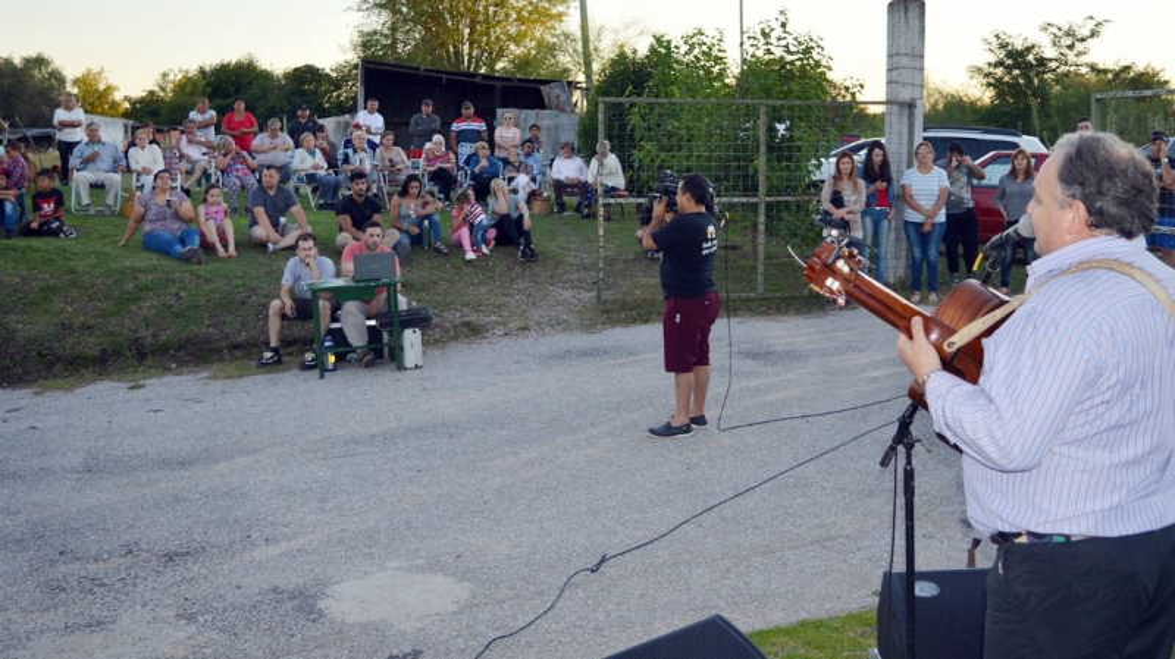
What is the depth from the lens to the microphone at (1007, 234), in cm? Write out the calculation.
Opposite edges: (983, 249), (1034, 232)
True size across the view ≈ 23.4 cm
Size in the image = √((1034 - 983)² + (249 - 232)²) = 54 px
Focal length ≈ 1130 px
Depth = focal length · true size / size in the image = 1130 · 23.4 / 54 = 489.7 cm
